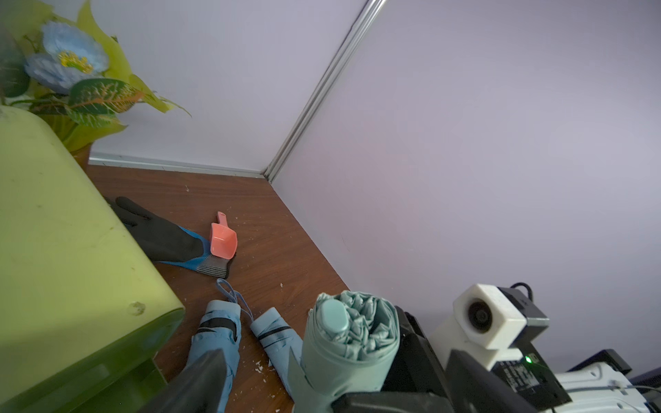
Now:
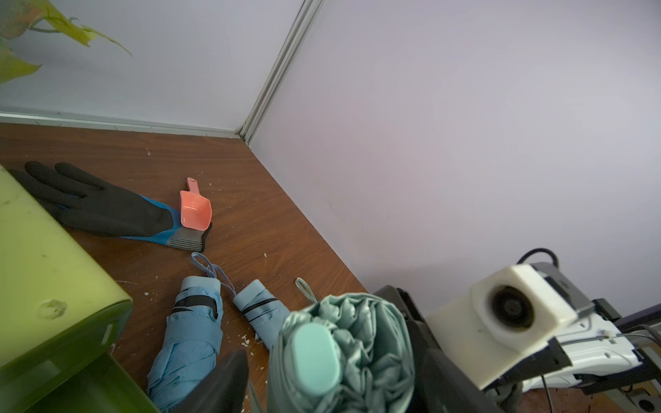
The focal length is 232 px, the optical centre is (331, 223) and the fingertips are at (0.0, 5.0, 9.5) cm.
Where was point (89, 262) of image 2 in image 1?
[158, 275]
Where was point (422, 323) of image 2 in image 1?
[424, 338]
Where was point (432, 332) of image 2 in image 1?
[432, 347]
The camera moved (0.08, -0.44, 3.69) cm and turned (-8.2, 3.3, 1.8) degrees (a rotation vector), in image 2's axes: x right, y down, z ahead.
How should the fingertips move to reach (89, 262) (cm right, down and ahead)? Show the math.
Same point in image 1: (158, 275)
Lens distortion: small
With the camera's turn undone = (158, 275) rotated by (8.2, -3.3, -1.8) degrees = (142, 248)
Parallax in x = 142 − 89 = 53 px
Pixels from centre = 142 − 331 = -189 px
Depth = (focal length × move right − pixels from centre × move ahead) ÷ parallax = (232 × 0.08 − (-189) × 3.69) ÷ 53 = (18.56 − (-697.41)) ÷ 53 = 715.97 ÷ 53 = 13.5 cm
Right of the camera ≈ -14.1 cm
Down from the camera ≈ 2.0 cm
From the fingertips = (right, down, depth) − fingertips = (-14.1, 2.0, 13.5) − (0.0, 5.0, 9.5) = (-14.1, -3.0, 4.0) cm
Would the fingertips close on that exact spot? no
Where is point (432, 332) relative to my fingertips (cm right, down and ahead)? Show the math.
Same point in image 1: (432, 347)
Lens distortion: small, but non-square pixels can throw off triangulation
Depth ≈ 16.0 cm
Right of the camera ≈ 7.0 cm
Down from the camera ≈ 7.0 cm
From the fingertips = (right, down, depth) − fingertips = (7.0, 7.0, 16.0) − (0.0, 5.0, 9.5) = (7.0, 2.0, 6.5) cm
Would the fingertips close on that exact spot? no
